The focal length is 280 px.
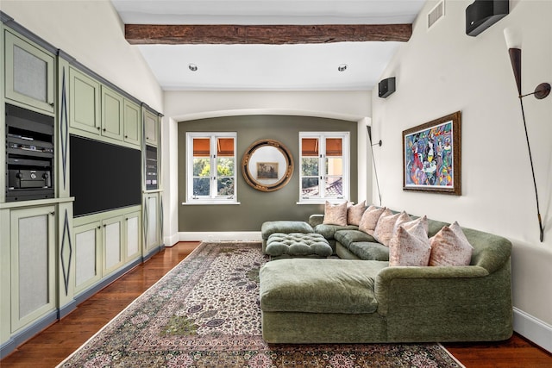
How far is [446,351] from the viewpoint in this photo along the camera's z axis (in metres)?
1.94

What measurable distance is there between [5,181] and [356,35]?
3963 mm

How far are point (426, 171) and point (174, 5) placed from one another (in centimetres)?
368

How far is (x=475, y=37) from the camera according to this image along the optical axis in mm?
2555

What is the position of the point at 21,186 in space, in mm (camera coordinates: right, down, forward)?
(-1890, 19, 2072)

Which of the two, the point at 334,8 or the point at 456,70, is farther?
the point at 334,8

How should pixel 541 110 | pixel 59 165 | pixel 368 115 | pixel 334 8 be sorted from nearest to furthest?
pixel 541 110 < pixel 59 165 < pixel 334 8 < pixel 368 115

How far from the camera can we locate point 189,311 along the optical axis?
252cm

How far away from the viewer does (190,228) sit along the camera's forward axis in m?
5.47

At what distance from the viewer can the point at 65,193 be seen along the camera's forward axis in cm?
252

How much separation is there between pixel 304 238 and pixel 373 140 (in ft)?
7.79

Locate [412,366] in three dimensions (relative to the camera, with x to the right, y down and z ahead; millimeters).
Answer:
(880, 1177, 1792)

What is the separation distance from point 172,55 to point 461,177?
4150mm

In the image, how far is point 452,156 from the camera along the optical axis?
288 centimetres

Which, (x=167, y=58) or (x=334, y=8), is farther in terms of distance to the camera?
(x=167, y=58)

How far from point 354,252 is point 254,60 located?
124 inches

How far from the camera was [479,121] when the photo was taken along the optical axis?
99.5 inches

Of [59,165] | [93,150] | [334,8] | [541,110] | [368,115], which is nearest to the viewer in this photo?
[541,110]

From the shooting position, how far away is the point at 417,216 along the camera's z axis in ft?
11.1

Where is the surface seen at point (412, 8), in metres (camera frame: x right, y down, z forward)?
(1.69, -2.18, 3.44)

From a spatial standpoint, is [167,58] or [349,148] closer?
[167,58]

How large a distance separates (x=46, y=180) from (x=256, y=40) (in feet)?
9.51

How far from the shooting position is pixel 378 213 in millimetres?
3941
